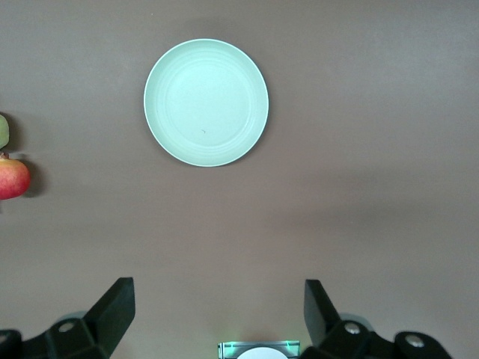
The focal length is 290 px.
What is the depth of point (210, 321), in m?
0.657
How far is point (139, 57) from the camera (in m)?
0.528
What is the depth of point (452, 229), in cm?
61.0
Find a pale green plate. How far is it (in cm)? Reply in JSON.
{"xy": [206, 102], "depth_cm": 54.1}
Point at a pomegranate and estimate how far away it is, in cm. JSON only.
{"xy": [13, 172], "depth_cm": 52.7}
